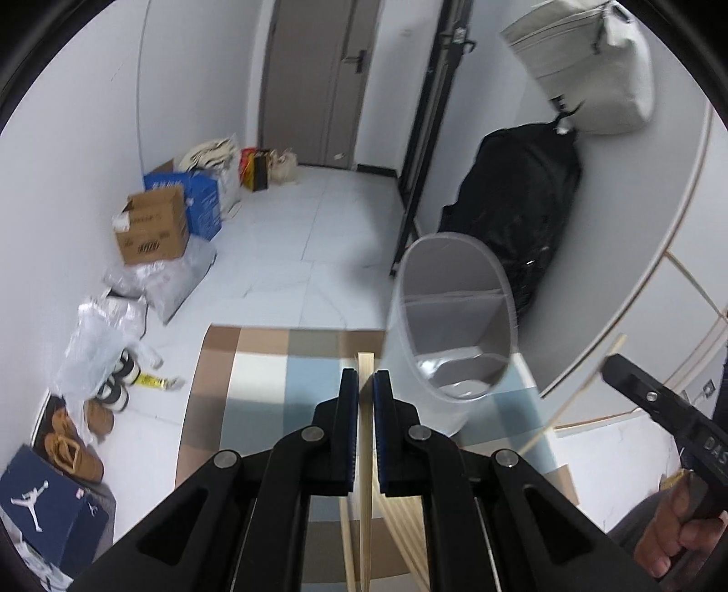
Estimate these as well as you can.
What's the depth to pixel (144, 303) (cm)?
It's about 79.5 centimetres away.

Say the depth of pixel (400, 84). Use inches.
Looks like 65.9 inches.

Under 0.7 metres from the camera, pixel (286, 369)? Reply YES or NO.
YES.

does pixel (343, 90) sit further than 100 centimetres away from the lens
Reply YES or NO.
YES.

